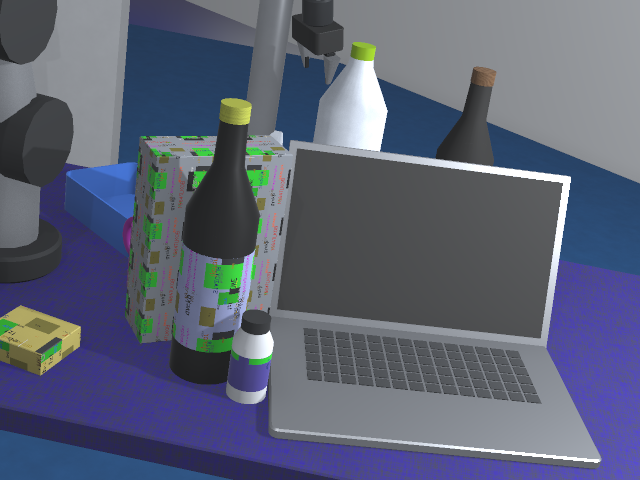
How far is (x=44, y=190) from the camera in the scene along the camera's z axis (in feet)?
4.750

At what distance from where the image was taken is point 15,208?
117.1 cm

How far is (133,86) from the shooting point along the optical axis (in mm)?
4599

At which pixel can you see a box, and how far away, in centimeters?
(36,339), 103.2 centimeters

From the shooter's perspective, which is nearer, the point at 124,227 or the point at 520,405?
the point at 520,405

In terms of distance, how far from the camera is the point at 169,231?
1058 millimetres

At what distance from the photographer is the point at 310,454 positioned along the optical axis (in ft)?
3.178

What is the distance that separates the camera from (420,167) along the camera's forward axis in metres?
1.187

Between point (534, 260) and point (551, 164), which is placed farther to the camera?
point (551, 164)

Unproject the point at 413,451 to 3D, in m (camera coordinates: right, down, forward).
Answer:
(0.094, 0.214, 0.997)

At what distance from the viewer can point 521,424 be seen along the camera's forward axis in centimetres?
105.4

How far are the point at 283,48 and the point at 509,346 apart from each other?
51.4 centimetres

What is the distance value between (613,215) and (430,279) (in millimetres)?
3006

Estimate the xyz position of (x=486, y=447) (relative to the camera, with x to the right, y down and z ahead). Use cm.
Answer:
(16.9, 21.1, 100.5)

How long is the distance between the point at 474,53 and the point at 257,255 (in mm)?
4041

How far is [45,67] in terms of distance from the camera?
135.38 inches

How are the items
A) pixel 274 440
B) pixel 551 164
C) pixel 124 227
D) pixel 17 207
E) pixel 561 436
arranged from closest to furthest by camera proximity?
pixel 274 440 → pixel 561 436 → pixel 17 207 → pixel 124 227 → pixel 551 164

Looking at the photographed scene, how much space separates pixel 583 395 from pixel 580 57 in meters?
3.651
